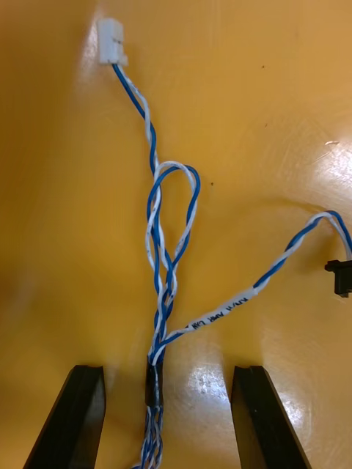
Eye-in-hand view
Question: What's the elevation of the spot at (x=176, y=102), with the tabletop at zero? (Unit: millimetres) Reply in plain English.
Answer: Its height is 0 millimetres.

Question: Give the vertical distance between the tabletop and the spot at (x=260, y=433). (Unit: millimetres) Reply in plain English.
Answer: It's 24 millimetres up.

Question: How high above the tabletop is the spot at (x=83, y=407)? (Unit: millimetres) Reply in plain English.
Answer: It's 18 millimetres up.

